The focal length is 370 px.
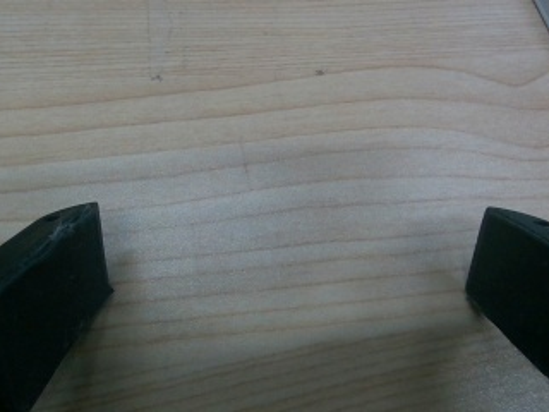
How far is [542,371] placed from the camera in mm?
71

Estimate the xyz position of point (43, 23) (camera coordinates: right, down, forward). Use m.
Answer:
(-0.086, -0.068, 0.133)

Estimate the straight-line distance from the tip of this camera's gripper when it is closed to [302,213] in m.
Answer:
0.010

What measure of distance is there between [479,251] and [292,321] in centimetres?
4.6

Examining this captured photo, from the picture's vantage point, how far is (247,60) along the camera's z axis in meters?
0.130

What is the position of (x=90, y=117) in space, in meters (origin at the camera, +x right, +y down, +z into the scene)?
(-0.060, -0.029, 0.117)

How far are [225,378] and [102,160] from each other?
72mm

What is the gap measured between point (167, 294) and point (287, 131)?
0.200 ft

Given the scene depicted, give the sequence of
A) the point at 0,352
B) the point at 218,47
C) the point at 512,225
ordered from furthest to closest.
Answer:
the point at 218,47
the point at 512,225
the point at 0,352

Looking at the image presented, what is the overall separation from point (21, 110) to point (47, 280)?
80mm

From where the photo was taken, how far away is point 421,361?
9.2cm

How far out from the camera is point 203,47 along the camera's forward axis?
0.432ft

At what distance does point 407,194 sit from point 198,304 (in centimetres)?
6.7

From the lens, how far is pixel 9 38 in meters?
0.129

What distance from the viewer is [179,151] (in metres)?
0.113

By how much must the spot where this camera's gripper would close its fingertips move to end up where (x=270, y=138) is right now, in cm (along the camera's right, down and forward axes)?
(-0.4, -2.9, 0.3)

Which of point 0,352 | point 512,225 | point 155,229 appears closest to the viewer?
point 0,352

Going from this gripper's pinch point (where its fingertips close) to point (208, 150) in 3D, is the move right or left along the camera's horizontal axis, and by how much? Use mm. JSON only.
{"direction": "left", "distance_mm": 23}

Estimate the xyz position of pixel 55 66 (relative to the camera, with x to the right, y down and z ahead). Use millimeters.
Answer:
(-76, -49, 125)

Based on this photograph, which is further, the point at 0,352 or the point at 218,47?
the point at 218,47

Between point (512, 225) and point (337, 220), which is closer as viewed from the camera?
point (512, 225)

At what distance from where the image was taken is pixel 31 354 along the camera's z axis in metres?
0.061

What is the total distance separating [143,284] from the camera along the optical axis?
0.096 m

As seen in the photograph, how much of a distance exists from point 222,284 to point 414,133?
0.076 meters

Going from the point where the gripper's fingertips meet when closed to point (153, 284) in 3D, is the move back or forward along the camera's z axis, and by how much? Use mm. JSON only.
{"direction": "back", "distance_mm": 18}

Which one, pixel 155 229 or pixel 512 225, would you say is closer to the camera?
pixel 512 225

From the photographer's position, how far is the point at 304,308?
0.315 feet
